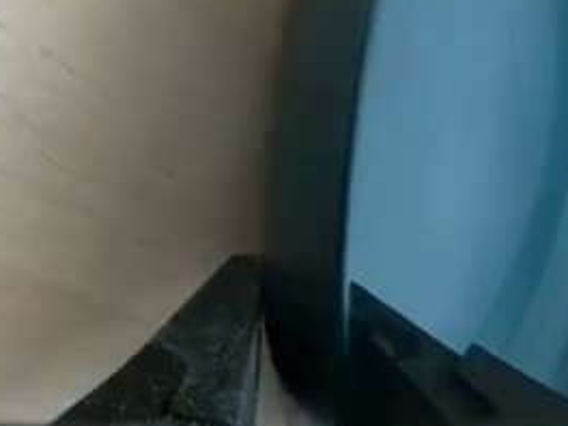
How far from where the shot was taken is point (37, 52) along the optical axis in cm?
9.0

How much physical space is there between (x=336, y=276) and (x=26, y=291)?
0.04 m

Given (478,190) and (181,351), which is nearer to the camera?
(181,351)

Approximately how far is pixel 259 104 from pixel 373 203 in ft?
0.11

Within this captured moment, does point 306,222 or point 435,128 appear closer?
point 306,222

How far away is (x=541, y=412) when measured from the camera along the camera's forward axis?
2.53 inches

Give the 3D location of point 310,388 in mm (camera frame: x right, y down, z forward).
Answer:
(3, 22, 90)

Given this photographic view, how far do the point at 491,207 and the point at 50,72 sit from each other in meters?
0.13

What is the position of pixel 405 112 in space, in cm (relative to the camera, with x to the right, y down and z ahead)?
(2.4, -2.1, 14.3)

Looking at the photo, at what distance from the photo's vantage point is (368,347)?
0.08m

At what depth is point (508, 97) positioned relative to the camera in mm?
176

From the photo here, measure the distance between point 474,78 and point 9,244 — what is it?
0.11 metres

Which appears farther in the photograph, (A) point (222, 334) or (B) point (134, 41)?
(B) point (134, 41)

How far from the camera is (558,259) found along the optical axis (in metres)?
0.21

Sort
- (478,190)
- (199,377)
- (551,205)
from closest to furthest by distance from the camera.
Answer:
(199,377) < (478,190) < (551,205)

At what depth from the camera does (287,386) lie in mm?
94

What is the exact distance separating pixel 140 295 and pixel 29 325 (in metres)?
0.02

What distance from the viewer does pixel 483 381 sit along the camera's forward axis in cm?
6.9

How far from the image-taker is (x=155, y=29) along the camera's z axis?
4.10 inches

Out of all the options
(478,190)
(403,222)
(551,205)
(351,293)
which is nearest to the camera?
(351,293)

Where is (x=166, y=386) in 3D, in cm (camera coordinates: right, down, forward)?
(-1.1, 1.6, 6.6)

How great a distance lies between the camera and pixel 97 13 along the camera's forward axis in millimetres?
96
